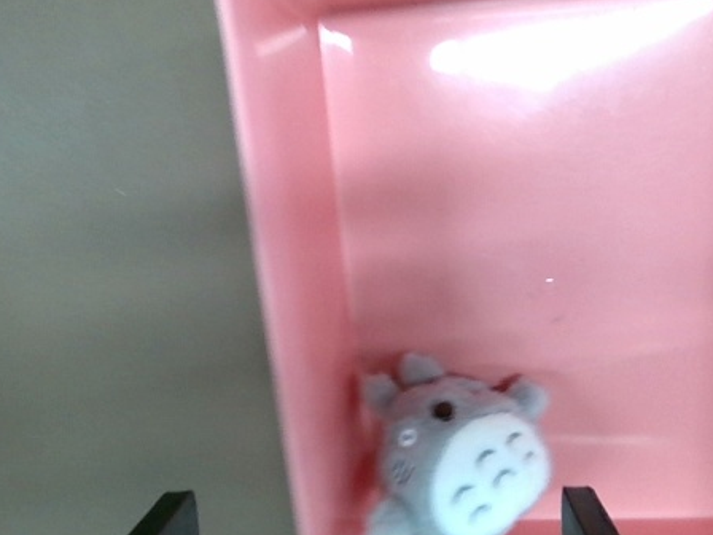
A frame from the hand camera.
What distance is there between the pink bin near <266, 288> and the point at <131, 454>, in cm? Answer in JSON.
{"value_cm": 21.8}
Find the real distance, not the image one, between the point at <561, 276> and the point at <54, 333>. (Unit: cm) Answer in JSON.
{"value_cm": 29.9}
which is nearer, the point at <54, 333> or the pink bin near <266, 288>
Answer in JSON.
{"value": "pink bin near <266, 288>"}
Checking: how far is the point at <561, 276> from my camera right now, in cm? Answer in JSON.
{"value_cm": 32.0}
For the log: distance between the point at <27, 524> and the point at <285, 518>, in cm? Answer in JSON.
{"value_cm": 18.0}
